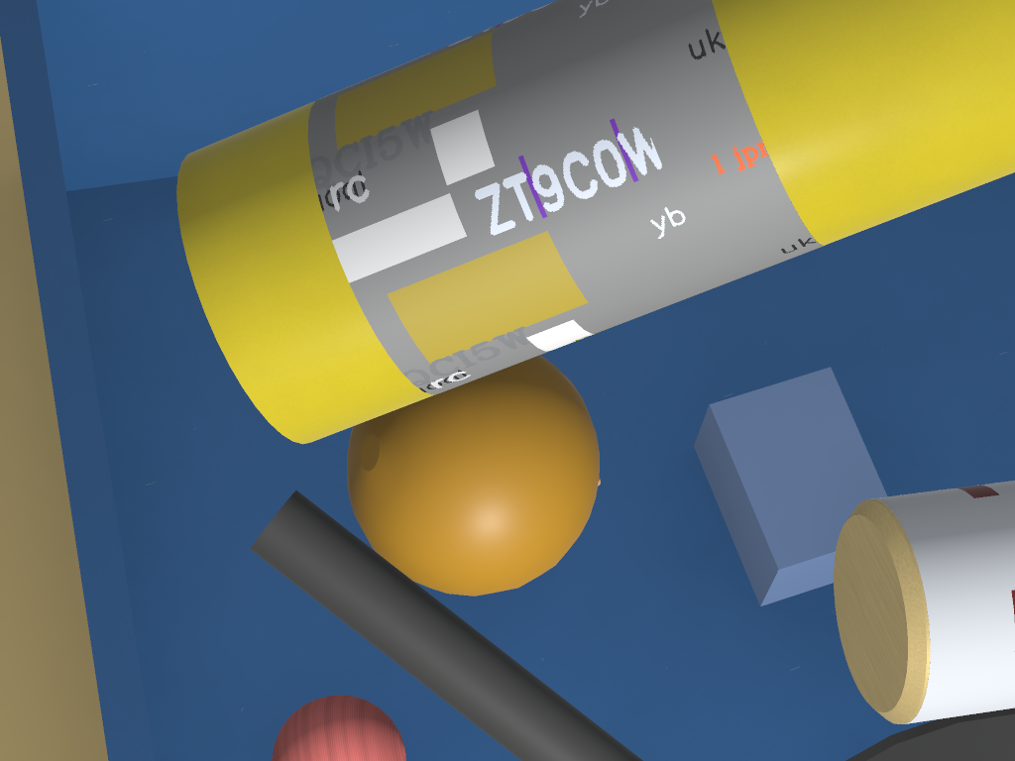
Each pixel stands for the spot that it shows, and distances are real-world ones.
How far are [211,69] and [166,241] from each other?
0.242 ft

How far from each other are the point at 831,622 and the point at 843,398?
0.071 meters

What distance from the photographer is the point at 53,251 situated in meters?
0.751

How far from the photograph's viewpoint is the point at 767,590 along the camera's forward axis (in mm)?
893

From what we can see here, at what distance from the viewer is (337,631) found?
891 mm

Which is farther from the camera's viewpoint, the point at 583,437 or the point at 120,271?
the point at 120,271

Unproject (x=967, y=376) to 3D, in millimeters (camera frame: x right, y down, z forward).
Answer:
(151, -1, 944)

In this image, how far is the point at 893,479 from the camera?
0.927 meters

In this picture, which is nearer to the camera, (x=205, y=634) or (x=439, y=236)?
(x=439, y=236)

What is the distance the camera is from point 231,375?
92.3cm

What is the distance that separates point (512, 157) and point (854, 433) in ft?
0.654

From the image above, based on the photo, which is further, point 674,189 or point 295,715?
point 295,715

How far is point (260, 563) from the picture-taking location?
0.898m

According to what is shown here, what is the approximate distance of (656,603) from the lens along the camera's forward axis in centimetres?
90.4

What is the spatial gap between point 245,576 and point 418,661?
0.092m

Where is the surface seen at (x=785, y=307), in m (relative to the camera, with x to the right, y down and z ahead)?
(0.092, -0.024, 0.949)

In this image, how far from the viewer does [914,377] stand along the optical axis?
943 millimetres

